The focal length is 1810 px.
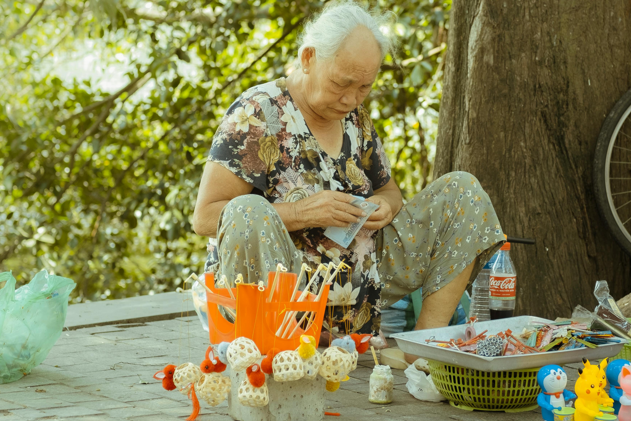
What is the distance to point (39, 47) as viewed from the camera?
660 inches

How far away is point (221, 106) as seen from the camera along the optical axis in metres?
13.2

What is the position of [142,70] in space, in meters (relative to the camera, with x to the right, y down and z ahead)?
(-1.33, -1.07, 13.86)

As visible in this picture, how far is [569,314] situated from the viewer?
288 inches

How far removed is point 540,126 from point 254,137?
1.92 metres

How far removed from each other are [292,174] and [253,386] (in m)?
1.51

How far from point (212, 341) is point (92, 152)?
810 centimetres

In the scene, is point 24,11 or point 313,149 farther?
point 24,11

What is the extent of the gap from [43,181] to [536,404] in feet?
26.9

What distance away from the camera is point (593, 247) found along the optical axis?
7.50 metres

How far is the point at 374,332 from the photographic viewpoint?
6167 mm

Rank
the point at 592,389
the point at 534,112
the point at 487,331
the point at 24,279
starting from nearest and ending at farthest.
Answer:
the point at 592,389 → the point at 487,331 → the point at 534,112 → the point at 24,279

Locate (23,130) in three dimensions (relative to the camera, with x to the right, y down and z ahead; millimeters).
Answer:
(-2053, -564, 12714)

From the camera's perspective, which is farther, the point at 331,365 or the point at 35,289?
the point at 35,289

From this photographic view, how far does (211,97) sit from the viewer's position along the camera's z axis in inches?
519

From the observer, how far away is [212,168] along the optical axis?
18.4 ft

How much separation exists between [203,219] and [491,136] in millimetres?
2082

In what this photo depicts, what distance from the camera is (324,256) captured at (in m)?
5.78

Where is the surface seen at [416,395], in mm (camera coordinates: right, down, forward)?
(294, 538, 5281)

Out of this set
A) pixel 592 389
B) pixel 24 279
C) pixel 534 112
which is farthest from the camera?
pixel 24 279

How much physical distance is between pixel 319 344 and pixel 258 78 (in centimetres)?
686

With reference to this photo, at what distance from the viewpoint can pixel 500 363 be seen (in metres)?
4.66

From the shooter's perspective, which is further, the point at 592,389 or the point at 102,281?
the point at 102,281
